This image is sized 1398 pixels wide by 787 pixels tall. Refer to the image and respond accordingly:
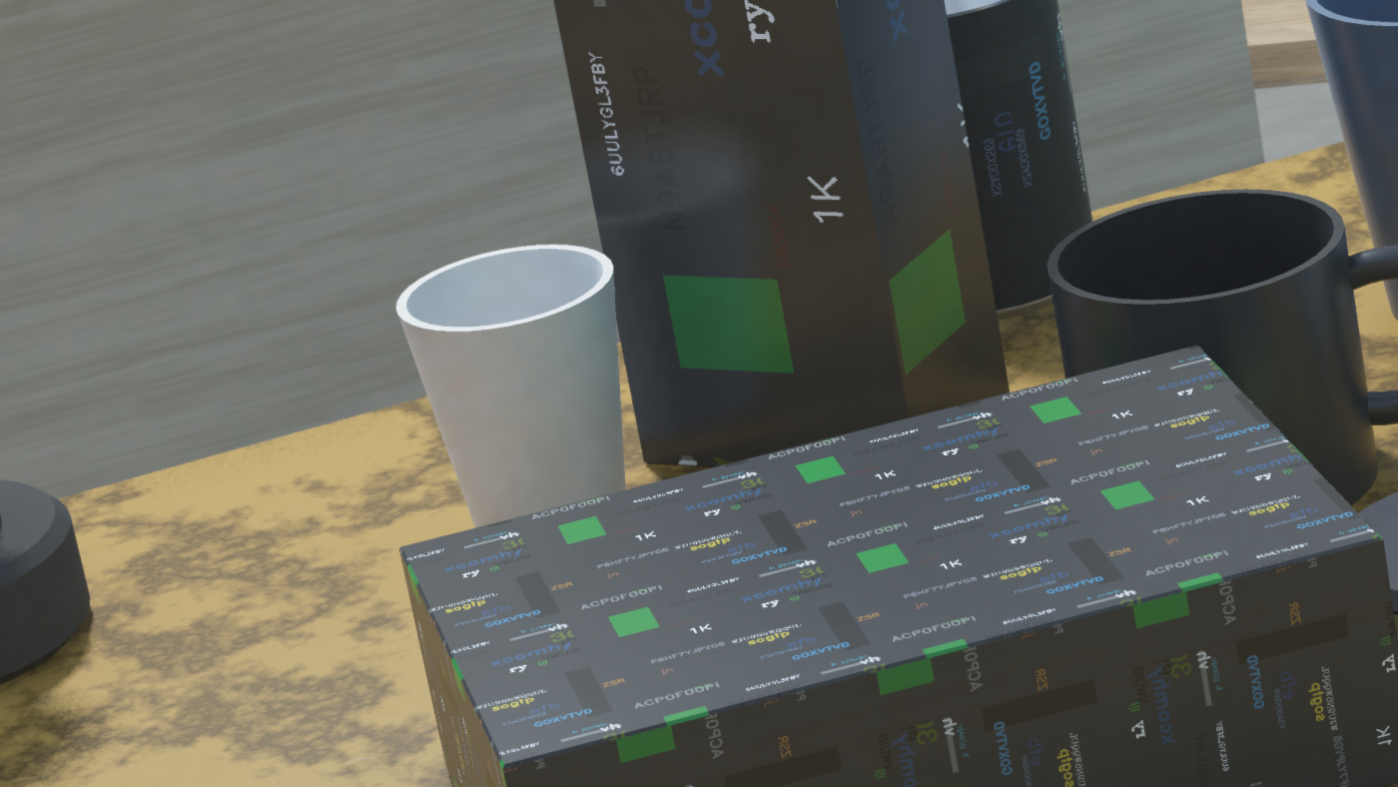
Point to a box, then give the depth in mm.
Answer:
(936,609), 1351 mm

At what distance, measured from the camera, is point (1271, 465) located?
1.40 m

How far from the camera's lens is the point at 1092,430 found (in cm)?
144.0

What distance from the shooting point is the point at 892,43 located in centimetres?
157.9

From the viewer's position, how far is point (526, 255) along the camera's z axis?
162.7 cm

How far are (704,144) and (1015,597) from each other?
0.29 meters

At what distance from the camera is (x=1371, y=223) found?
1.64 m

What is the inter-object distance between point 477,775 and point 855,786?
10.9 centimetres

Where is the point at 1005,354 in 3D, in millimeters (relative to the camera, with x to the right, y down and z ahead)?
(97, -12, 1688)

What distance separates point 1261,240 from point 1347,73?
0.237 ft

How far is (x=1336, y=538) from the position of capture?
1.35 m

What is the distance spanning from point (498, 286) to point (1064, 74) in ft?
0.68

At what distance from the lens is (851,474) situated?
1.44 metres

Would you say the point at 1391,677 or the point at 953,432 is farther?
the point at 953,432

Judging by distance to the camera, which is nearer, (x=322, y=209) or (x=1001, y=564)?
(x=1001, y=564)

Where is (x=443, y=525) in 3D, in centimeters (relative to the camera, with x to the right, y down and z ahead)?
(-7.8, 4.1, 163.9)

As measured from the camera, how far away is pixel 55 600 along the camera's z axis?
1593 millimetres

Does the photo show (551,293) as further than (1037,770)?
Yes
